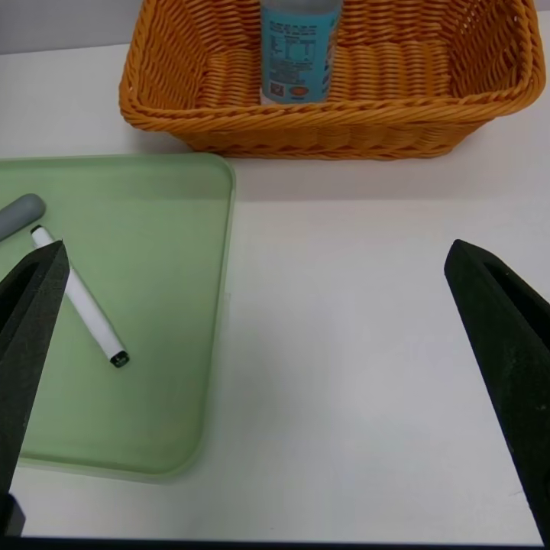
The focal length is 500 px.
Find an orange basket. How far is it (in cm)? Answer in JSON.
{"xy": [441, 58], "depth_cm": 43.7}
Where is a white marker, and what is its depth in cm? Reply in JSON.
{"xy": [95, 319], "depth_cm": 38.2}
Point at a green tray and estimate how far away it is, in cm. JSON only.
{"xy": [138, 208], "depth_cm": 43.8}
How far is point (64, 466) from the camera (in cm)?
34.6
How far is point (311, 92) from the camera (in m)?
0.40
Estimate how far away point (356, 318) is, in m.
0.36
